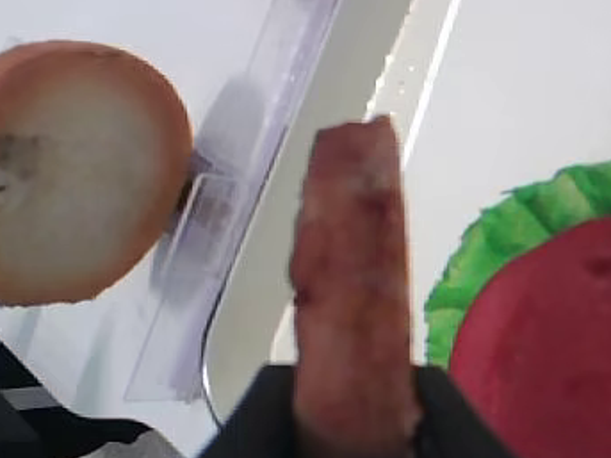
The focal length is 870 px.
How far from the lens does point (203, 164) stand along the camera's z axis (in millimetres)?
342

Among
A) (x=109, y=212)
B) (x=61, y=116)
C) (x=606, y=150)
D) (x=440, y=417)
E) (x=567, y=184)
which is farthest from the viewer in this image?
(x=109, y=212)

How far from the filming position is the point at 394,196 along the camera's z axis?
10.5 cm

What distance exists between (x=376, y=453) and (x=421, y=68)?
8.13 inches

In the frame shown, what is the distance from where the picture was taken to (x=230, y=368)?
30.9 centimetres

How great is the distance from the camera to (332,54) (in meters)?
0.282

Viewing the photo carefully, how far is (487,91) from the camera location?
26.6 centimetres

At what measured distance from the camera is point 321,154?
0.372 feet

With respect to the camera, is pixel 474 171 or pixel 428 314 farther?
pixel 474 171

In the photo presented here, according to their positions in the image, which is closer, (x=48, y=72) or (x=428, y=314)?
(x=428, y=314)

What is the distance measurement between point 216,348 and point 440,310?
9.7cm

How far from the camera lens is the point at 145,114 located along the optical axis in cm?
31.6

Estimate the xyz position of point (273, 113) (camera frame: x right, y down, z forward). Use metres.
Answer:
(-0.012, -0.043, 0.325)

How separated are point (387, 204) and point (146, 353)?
0.250 metres

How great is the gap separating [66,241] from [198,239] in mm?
49

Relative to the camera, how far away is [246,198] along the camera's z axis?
0.327 metres

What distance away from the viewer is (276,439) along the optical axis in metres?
0.095

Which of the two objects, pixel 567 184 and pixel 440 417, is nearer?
pixel 440 417

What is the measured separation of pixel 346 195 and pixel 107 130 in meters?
0.218

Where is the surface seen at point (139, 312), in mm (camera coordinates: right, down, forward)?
(-70, 36, 372)

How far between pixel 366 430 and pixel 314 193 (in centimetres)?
3.0

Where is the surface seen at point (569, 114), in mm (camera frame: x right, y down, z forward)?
(76, -33, 247)

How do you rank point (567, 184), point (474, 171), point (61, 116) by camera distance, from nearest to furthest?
point (567, 184), point (474, 171), point (61, 116)
